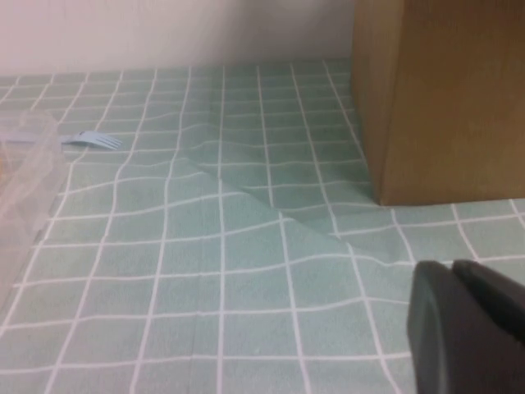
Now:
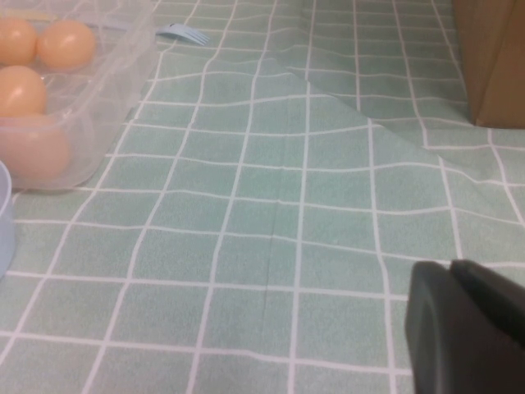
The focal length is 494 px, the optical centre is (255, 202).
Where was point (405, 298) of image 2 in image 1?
out of view
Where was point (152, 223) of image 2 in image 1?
[63, 361]
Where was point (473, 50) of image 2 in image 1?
[369, 133]
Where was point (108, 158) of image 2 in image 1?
[16, 288]
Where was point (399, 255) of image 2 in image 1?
[321, 357]
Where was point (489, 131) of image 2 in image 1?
[392, 211]
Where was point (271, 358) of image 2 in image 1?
out of view
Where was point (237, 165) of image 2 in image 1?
[154, 277]
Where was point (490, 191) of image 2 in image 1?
[400, 274]
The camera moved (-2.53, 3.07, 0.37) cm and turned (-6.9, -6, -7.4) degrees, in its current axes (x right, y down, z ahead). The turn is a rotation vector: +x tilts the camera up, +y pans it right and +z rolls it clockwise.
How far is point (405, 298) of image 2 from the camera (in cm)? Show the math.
Match in image 1: out of view, so can't triangulate
Depth by eye ≈ 26.8 cm
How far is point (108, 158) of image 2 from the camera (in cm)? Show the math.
Match in image 1: (16, 288)
Lens distortion: small
With the camera's turn undone = (16, 288) rotated by (6.9, 6, 7.4) degrees = (74, 199)
Disparity in y = 199 - 158 = 41 px
Pixels from centre = 199 - 202 = -3 px
Depth = (focal length · move down - pixels from centre · move ahead) / disparity = (494 · 3.07 - (-3) · 0.37) / 41 = (1516.58 - (-1.11)) / 41 = 1517.69 / 41 = 37.0 cm
